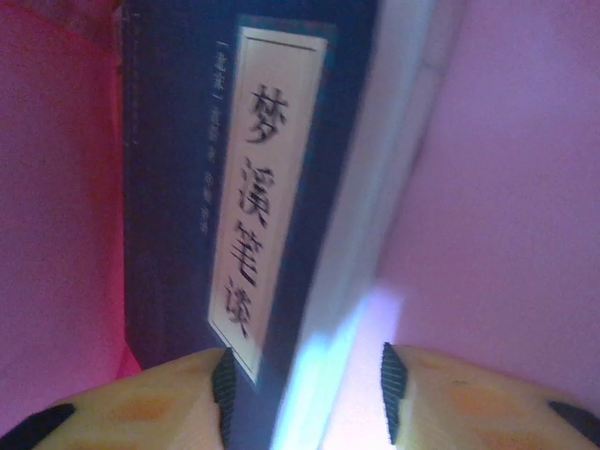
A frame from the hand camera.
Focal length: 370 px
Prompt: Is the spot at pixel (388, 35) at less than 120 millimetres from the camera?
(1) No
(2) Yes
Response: 2

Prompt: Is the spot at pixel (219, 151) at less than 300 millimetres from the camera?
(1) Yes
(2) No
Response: 1

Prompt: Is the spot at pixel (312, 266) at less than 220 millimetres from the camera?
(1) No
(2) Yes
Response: 2

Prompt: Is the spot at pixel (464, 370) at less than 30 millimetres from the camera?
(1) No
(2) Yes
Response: 1

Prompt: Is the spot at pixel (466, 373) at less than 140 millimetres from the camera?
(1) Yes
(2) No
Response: 1

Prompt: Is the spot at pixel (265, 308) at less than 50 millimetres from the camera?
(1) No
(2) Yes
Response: 1

